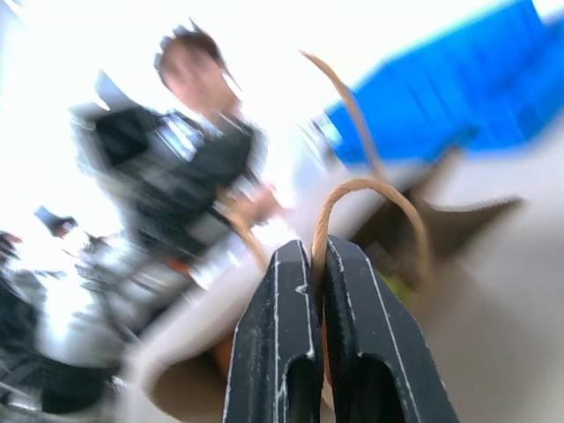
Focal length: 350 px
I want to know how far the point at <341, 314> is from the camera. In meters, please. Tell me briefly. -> Somewhere near 0.066 m.
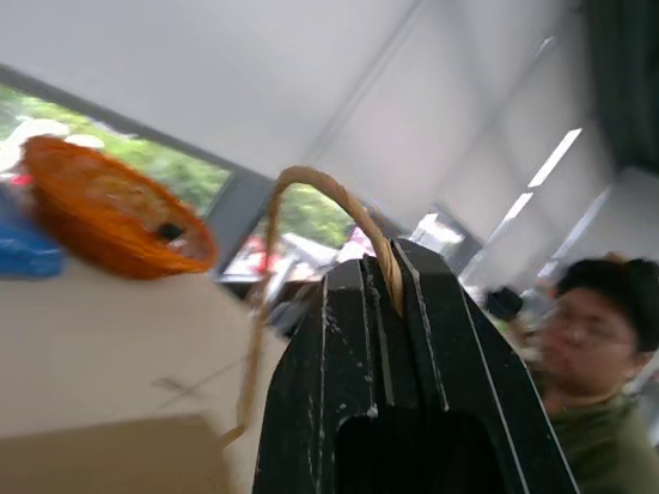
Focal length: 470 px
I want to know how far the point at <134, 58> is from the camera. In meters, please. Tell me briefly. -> Somewhere near 0.829 m.
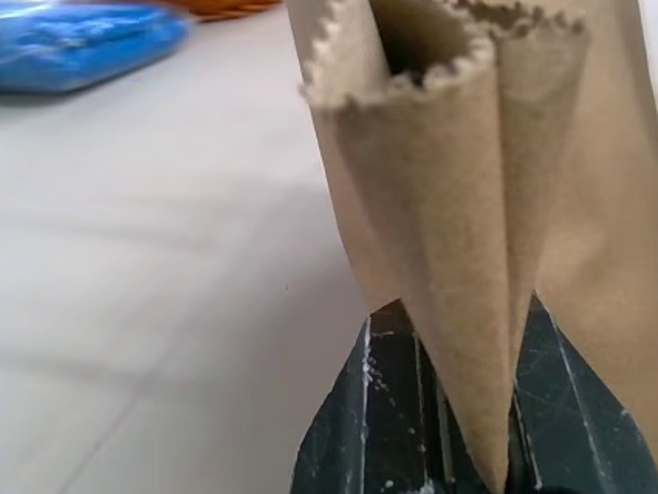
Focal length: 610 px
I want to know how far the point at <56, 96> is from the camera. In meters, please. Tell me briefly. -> Somewhere near 0.452 m.
